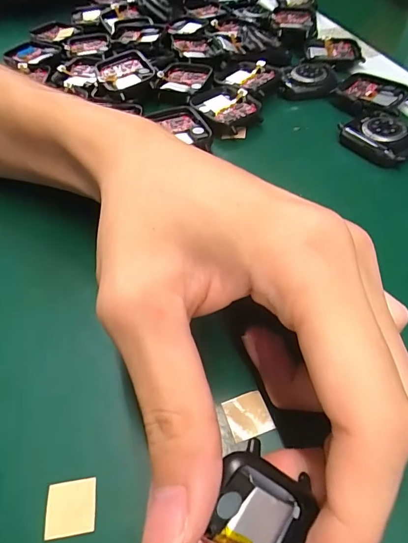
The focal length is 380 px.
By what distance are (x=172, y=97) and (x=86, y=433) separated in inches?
8.88

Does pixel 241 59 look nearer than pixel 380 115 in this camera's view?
No

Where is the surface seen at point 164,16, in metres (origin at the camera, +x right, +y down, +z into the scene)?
(-0.036, -0.234, 0.353)

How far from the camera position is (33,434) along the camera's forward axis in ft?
0.454

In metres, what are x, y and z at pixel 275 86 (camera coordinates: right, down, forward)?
(0.051, -0.132, 0.273)

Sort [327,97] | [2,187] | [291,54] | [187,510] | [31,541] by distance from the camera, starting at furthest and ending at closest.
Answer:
1. [291,54]
2. [327,97]
3. [2,187]
4. [31,541]
5. [187,510]

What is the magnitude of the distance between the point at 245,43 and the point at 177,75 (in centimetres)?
6.6

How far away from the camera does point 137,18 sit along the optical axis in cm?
34.0

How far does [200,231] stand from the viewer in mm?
113

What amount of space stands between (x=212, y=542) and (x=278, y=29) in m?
0.353

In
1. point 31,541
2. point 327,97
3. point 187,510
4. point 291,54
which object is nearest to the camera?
point 187,510

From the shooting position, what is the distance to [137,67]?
278 mm

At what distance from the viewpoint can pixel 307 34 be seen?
314mm

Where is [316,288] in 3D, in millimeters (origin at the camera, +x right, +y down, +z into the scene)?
(28, 4, 94)

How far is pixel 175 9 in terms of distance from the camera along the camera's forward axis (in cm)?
36.6

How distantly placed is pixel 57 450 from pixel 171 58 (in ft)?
0.936

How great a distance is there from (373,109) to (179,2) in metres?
0.245

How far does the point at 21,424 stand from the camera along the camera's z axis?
14.0 cm

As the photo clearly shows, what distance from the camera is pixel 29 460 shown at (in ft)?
0.435

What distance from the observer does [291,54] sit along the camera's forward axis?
31.2cm

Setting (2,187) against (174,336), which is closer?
(174,336)

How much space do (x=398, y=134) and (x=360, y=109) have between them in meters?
0.036

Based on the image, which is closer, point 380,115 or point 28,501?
point 28,501
